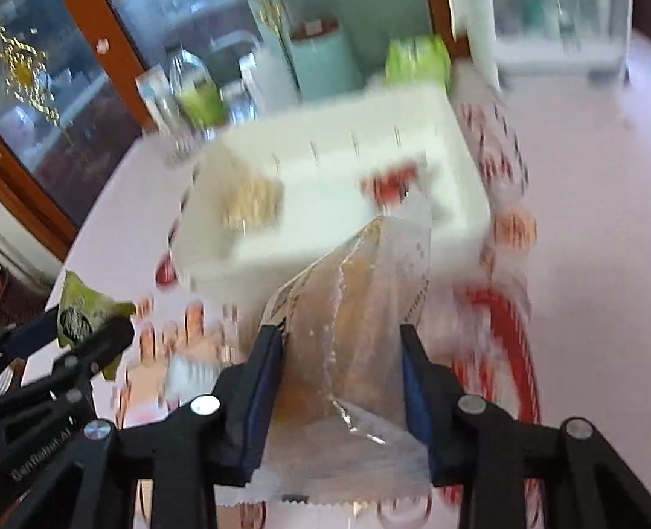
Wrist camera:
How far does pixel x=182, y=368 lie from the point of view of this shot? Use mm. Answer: 362 millimeters
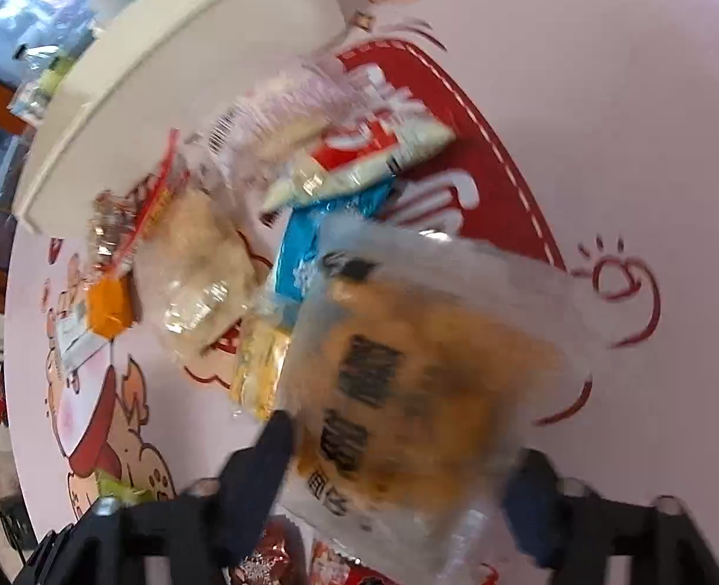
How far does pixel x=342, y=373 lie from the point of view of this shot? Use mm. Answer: 92 millimeters
